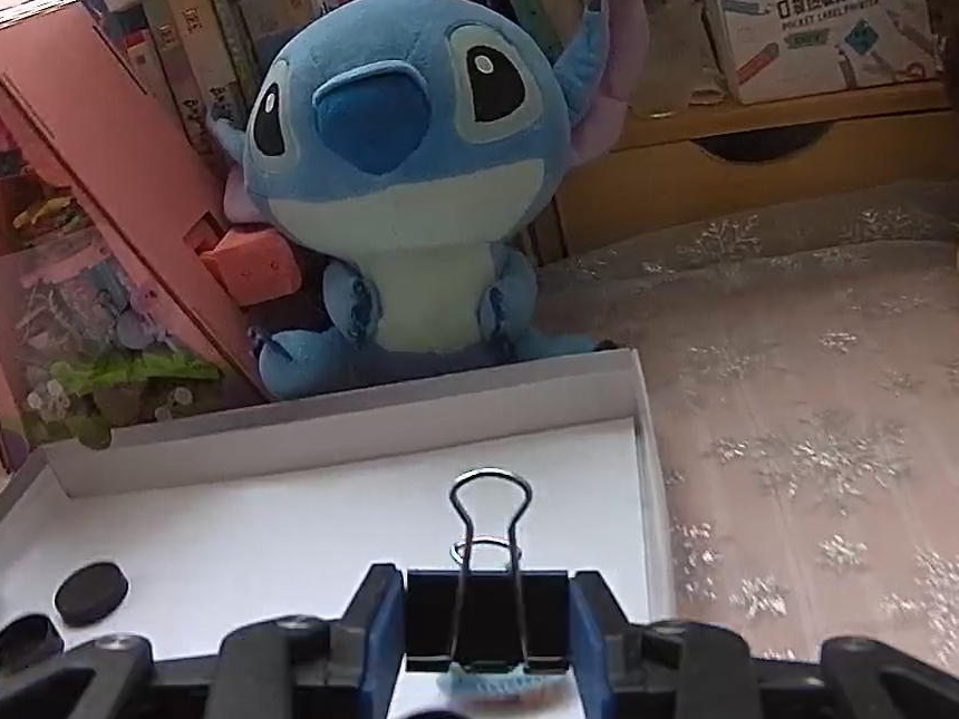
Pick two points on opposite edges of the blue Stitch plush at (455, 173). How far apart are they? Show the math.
Real span ≈ 19.1 cm
Opposite edges: (228, 212), (610, 148)
Span in the image = √((610 - 228)² + (212 - 148)²) = 387 px
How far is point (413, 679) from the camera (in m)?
0.248
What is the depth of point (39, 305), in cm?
38.9
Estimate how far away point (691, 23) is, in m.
0.427
